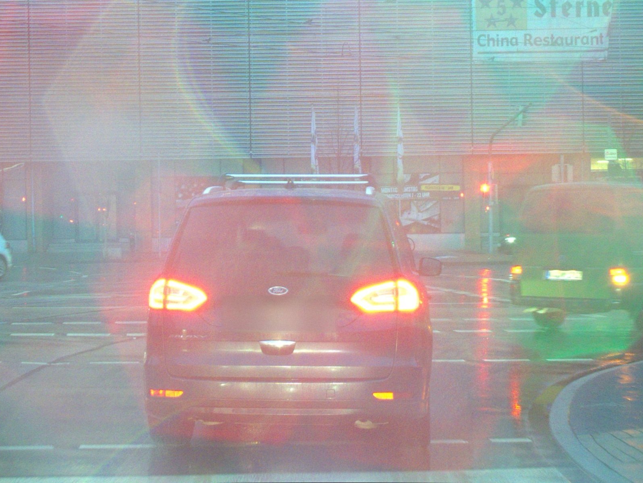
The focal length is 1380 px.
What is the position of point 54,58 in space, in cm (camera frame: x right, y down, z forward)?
(-1301, -885, 6711)

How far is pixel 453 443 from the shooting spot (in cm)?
798

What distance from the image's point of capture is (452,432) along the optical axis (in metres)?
7.97

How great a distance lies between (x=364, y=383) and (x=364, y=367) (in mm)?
92

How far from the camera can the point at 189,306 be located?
808 cm

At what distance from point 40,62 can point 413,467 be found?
6167 centimetres

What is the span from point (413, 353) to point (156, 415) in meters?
1.53

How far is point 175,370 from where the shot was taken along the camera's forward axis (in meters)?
8.07

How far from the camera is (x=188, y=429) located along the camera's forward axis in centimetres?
802

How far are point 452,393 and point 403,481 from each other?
601mm

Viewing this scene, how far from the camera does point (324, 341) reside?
314 inches

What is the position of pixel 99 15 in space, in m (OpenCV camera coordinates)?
(-10.80, -10.91, 67.01)

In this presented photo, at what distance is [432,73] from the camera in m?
66.5

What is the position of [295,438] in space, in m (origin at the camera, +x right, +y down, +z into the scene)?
(-0.15, 1.12, 7.93)

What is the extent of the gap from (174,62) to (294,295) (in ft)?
197

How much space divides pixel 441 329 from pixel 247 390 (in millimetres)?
1182

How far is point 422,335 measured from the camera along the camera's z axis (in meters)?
8.02

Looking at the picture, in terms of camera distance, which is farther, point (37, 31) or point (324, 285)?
point (37, 31)

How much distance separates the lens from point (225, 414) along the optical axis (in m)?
8.01

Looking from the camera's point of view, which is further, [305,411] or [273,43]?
[273,43]
